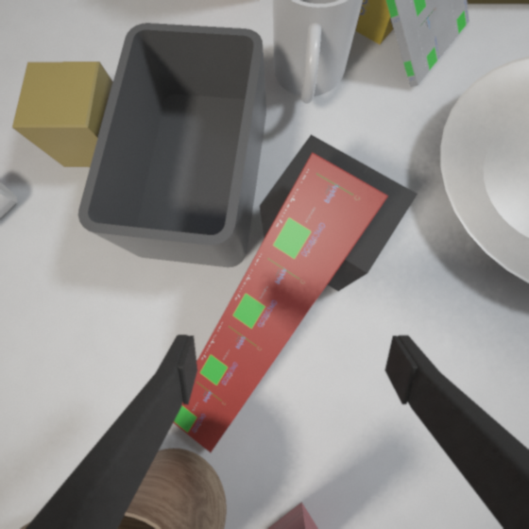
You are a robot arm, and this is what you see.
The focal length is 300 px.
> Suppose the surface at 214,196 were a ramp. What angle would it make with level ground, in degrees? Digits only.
0
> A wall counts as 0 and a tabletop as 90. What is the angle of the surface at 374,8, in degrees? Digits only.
0
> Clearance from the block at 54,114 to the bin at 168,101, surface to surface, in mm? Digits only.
19
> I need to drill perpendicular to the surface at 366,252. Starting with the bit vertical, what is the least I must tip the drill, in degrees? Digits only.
0
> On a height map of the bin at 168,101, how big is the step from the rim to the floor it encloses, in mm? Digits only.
64
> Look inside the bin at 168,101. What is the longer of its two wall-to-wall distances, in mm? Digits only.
157
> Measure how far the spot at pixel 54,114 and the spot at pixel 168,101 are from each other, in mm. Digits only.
101
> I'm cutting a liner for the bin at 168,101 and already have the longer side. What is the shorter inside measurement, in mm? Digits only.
93
